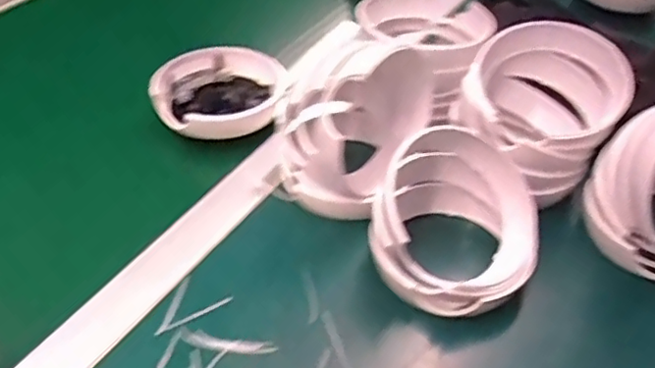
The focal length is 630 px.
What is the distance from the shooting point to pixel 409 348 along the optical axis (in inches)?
16.77

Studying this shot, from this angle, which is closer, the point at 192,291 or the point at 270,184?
the point at 192,291

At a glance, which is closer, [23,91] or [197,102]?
[197,102]

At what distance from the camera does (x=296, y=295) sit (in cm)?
44.9

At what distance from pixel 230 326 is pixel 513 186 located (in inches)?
8.98

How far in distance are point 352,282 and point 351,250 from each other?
3.0 cm

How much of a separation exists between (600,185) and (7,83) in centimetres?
58.9

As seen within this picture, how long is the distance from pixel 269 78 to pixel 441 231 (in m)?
0.223

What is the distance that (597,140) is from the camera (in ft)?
1.589

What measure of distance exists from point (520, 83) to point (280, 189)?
238mm

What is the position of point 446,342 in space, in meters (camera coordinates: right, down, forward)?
(0.083, 0.111, 0.438)

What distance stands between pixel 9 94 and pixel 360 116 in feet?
1.254

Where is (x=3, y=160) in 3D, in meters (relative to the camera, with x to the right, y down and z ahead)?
(-0.348, -0.025, 0.691)

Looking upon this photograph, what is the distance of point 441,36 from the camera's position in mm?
623

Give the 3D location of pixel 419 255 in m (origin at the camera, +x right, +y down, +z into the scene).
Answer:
(0.080, 0.063, 0.549)

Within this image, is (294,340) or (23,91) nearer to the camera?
(294,340)

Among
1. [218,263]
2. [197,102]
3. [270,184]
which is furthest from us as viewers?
[197,102]

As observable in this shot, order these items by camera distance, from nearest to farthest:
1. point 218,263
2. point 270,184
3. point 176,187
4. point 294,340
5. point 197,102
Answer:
point 294,340 → point 218,263 → point 270,184 → point 197,102 → point 176,187

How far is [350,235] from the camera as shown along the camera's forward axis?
0.490 m

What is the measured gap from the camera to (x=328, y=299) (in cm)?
44.1

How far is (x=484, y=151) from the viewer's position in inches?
18.41

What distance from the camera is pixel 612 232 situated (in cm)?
47.2

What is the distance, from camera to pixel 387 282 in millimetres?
448
